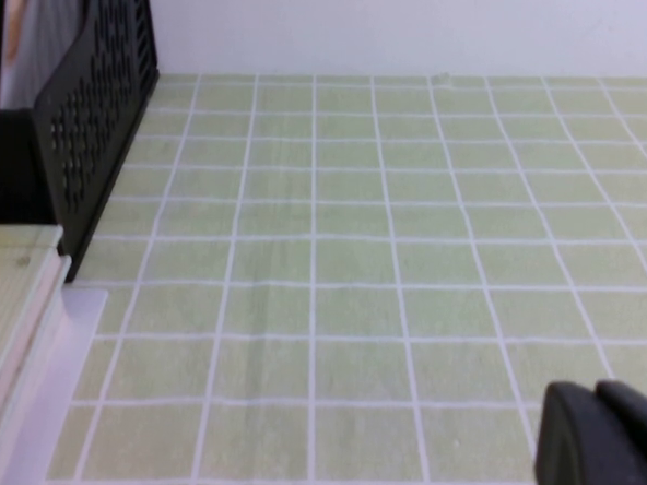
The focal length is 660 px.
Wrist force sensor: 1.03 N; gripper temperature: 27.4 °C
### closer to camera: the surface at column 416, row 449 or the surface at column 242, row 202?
The surface at column 416, row 449

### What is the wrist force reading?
The wrist force sensor reads 1.03 N.

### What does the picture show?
A pale green surface with a white grid, with part of a black perforated container and a pale flat-topped object at the left edge.

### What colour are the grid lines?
The grid lines are white.

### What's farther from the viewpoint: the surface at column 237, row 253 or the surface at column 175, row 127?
The surface at column 175, row 127

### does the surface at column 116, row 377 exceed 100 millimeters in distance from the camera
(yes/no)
Yes

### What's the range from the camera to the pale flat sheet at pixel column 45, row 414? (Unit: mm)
About 296 millimeters

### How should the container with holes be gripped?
Gently, by its rim.

